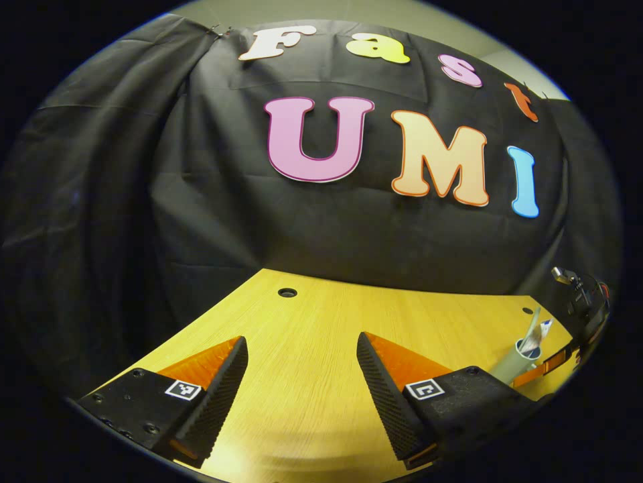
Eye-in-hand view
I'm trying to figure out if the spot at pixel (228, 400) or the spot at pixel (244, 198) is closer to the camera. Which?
The spot at pixel (228, 400).
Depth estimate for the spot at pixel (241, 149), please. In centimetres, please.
55.3cm.
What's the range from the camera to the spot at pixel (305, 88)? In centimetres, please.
50.8cm.
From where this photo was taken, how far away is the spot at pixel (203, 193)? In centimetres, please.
56.8cm.
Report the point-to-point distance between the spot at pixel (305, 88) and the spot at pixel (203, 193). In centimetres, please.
49.4cm.
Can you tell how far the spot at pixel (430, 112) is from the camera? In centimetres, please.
49.8cm.
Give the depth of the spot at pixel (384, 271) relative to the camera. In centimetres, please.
63.3cm.
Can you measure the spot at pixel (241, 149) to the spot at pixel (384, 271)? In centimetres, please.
60.1cm.
